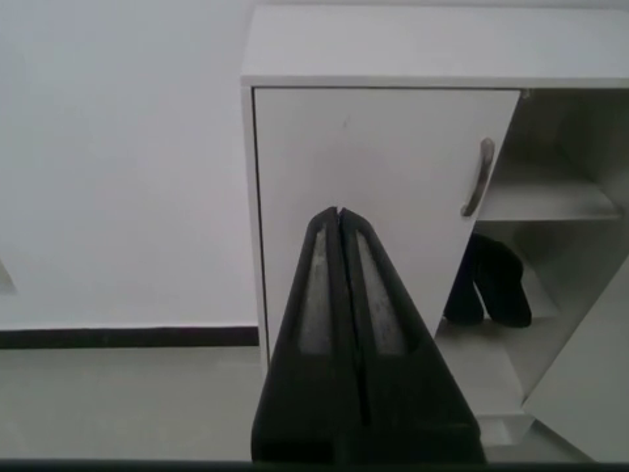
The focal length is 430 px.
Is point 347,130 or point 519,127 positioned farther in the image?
point 519,127

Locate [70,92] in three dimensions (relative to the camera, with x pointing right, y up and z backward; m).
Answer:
(-0.392, 0.230, -0.674)

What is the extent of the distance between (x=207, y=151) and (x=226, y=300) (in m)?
0.40

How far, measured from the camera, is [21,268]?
0.91m

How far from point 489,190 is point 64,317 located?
0.98 meters

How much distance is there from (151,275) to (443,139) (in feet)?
2.40

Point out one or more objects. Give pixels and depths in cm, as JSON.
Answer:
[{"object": "shelf", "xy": [543, 202], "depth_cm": 62.9}]

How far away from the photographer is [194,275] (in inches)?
37.47

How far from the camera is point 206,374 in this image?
1.05m

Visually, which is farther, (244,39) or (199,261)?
(199,261)

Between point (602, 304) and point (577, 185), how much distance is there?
187mm

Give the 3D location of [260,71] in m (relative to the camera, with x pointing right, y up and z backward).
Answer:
(-0.048, 0.145, -0.375)

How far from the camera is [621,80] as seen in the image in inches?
16.33

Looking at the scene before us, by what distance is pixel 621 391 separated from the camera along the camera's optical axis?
70.0 cm

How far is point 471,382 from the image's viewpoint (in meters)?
0.91

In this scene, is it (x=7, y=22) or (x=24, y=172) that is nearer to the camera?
(x=7, y=22)

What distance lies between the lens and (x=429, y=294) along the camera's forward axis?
23.42 inches

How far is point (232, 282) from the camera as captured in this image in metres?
0.97
